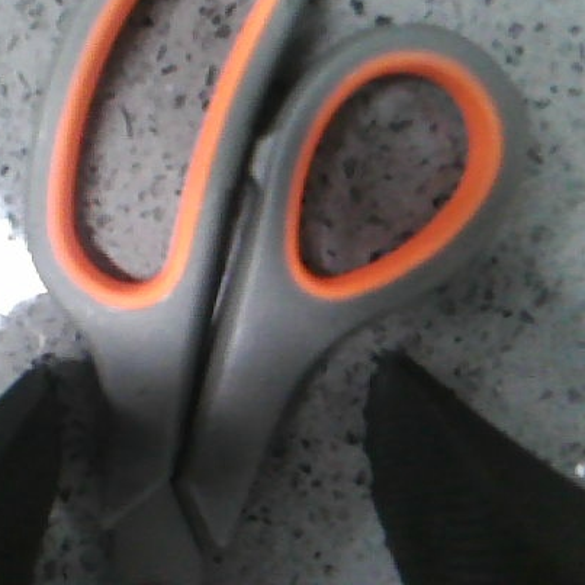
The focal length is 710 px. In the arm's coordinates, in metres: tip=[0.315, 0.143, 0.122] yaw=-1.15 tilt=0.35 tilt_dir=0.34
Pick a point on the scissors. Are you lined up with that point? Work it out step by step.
Scissors: at (199, 381)
Going straight down, the gripper lands at: (222, 413)
Error right in the picture ≈ -0.003 m
Error up in the picture ≈ 0.005 m
Picture right, in the arm's axes = (cos(yaw), sin(yaw)) = (cos(-1.15), sin(-1.15)) = (0.408, -0.913)
Picture up, in the arm's axes = (-sin(yaw), cos(yaw)) = (0.913, 0.408)
Move = error right × picture right + error up × picture up = -0.003 × (0.408, -0.913) + 0.005 × (0.913, 0.408) = (0.003, 0.005) m
Goal = tip + move = (0.315, 0.143) + (0.003, 0.005) = (0.318, 0.148) m
Length of the move = √(0.003² + 0.005²) = 0.006 m
Lined up (within 0.02 m)? 0.006 < 0.02, so yes
